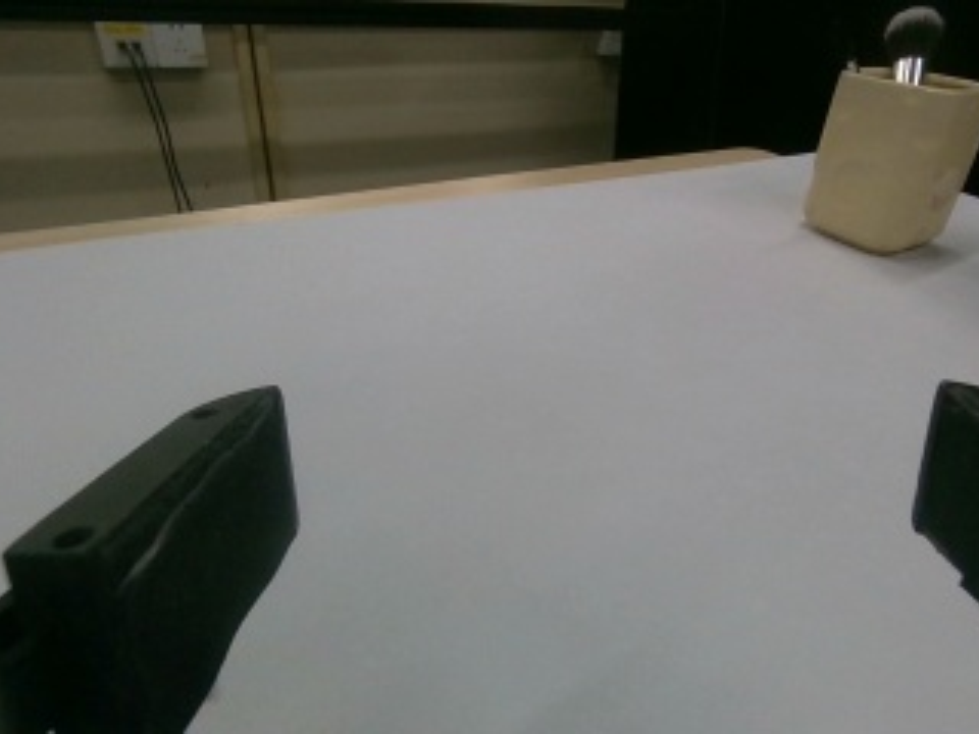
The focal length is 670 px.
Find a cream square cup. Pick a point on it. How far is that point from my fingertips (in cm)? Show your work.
Where the fingertips would meet: at (595, 411), depth ≈ 11.4 cm
Cream square cup: at (897, 157), depth ≈ 42.4 cm
Ahead = object depth - fingertip depth = 42.4 - 11.4 = 31.0 cm
Right of the fingertips ≈ 22.0 cm
Down from the fingertips ≈ -14.3 cm
Straight-line distance = sqrt(ahead^2 + right^2 + down^2) = sqrt(31.0^2 + 22.0^2 + (-14.3)^2) = 40.6 cm
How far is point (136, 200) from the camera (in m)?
1.34
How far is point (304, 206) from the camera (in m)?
0.52
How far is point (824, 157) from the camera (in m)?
0.46
